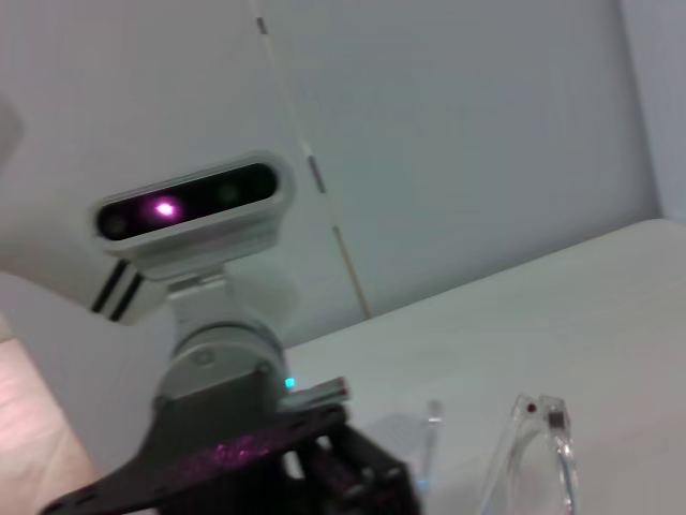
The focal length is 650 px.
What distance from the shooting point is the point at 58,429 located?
6.653 feet

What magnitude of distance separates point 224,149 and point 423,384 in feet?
1.038

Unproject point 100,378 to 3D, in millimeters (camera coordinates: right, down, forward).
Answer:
(-288, 137, 754)

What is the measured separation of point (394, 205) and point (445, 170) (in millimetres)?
69

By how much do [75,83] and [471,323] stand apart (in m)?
0.470

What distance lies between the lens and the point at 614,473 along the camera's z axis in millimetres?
453

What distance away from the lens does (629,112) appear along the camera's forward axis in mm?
743

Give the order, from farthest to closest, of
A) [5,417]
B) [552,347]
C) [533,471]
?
1. [5,417]
2. [552,347]
3. [533,471]

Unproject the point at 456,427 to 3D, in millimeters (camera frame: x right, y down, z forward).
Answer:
(90, 143, 552)

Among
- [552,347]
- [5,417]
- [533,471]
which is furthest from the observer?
[5,417]

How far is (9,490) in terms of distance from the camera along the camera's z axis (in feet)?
5.888

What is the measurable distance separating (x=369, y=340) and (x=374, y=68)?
0.297 meters

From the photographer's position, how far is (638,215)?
79.4 cm

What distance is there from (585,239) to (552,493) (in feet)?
1.366

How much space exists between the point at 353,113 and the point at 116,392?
16.59 inches

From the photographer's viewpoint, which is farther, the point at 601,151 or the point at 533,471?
the point at 601,151

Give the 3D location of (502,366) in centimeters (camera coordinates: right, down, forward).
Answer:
(14.3, 10.1, 61.3)

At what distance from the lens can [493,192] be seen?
75.2 cm

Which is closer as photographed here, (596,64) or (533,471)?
(533,471)

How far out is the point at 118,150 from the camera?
66.7cm

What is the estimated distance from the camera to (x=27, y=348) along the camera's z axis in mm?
729

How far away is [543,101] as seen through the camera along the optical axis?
72.2 cm

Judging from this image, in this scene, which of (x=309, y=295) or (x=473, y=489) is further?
(x=309, y=295)
